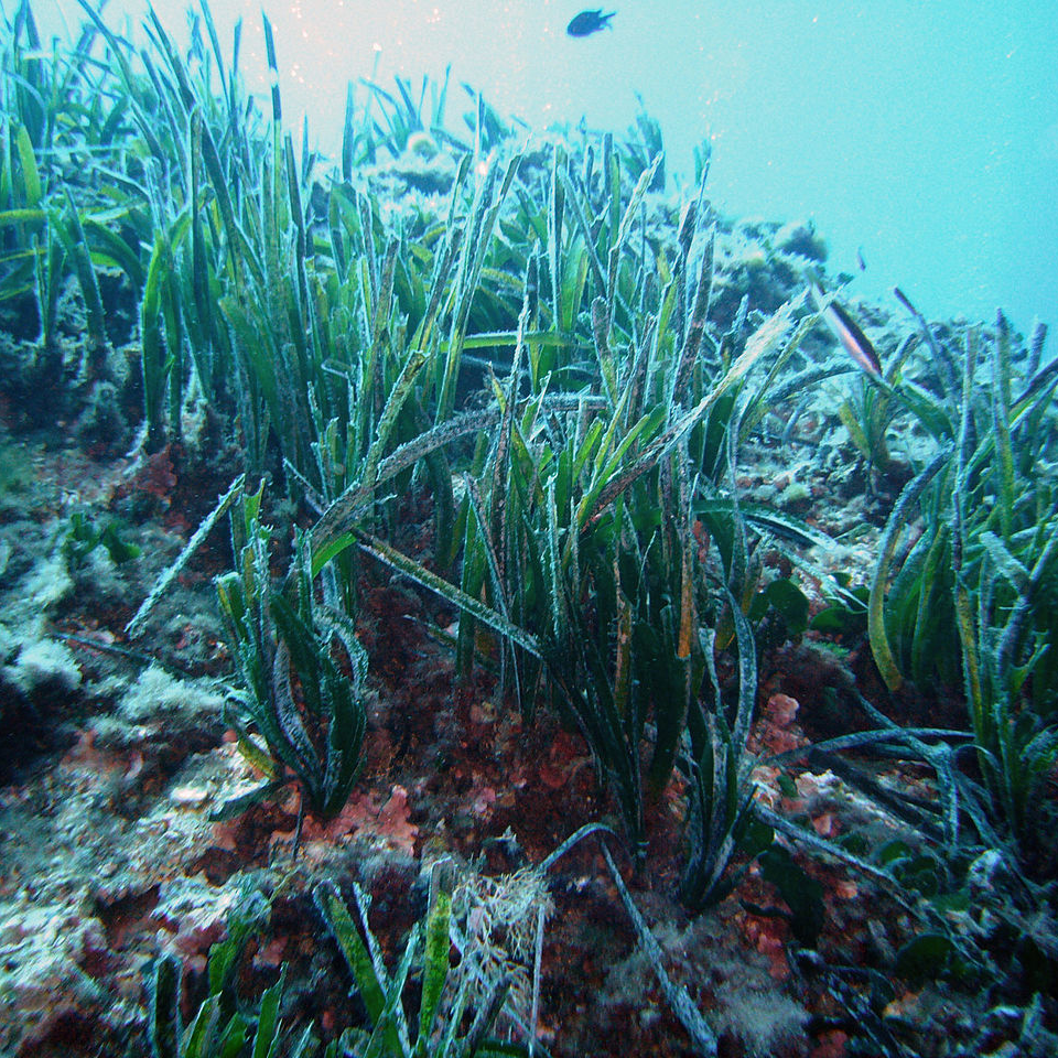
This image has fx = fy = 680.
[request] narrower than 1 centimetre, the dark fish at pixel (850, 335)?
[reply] No
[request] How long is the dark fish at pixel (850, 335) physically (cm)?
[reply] 11.0
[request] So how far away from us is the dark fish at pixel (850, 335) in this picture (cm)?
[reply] 66.8
